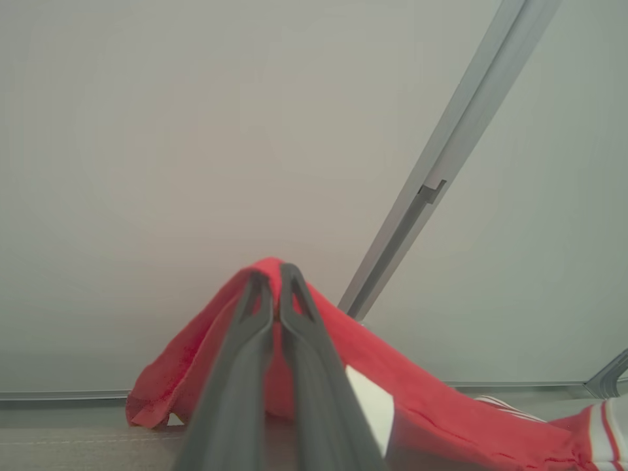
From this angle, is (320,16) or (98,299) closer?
(320,16)

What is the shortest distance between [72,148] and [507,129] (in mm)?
455

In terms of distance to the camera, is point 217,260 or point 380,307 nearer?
point 217,260

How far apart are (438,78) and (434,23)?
0.05m

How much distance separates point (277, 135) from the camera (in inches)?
11.99

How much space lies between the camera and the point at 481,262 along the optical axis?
52.9 cm

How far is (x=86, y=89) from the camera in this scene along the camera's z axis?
8.94 inches

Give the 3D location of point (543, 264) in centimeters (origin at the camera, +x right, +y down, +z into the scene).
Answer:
(38.6, 4.9, 58.1)

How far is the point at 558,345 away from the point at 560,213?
44.0cm

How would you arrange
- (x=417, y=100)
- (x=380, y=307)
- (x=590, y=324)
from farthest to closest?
(x=590, y=324), (x=380, y=307), (x=417, y=100)

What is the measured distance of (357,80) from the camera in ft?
0.99

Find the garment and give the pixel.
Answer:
(432, 398)

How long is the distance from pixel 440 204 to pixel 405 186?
0.07m

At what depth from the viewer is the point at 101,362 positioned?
394mm

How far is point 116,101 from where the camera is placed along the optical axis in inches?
9.45

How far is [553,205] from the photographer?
0.50 m

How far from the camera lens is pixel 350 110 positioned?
316 mm

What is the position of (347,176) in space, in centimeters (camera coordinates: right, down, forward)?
(3.6, -6.4, 35.9)
